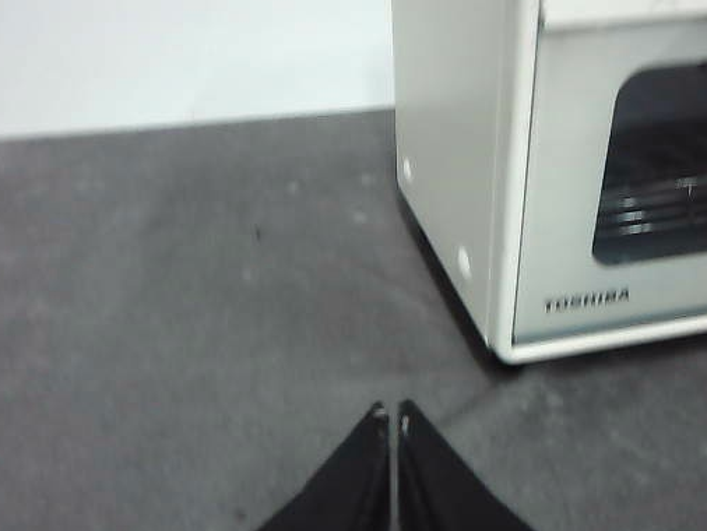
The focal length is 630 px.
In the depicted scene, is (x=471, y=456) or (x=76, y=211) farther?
(x=76, y=211)

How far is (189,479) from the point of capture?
0.900 ft

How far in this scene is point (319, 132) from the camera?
2.104 ft

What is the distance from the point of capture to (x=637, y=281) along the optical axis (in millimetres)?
277

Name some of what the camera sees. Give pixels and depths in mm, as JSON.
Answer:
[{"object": "oven", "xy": [608, 143], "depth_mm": 238}, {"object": "dark table mat", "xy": [161, 324], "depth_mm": 373}]

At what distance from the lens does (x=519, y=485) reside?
258 mm

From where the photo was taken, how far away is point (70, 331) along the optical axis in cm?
37.3

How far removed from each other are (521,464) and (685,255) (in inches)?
4.64

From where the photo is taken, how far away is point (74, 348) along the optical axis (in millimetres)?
360

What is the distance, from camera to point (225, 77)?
65.9 cm

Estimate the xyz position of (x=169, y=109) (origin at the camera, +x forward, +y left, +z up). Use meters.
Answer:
(0.672, 0.189, 0.161)

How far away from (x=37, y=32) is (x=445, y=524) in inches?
26.67

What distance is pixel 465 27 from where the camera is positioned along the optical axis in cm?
25.8

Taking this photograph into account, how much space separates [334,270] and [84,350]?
15.1 cm

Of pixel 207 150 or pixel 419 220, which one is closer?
pixel 419 220

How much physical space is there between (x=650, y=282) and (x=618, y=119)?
8.5 centimetres

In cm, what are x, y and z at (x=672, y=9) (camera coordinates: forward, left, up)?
(21.2, -10.9, 8.8)

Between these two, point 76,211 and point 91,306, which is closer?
point 91,306
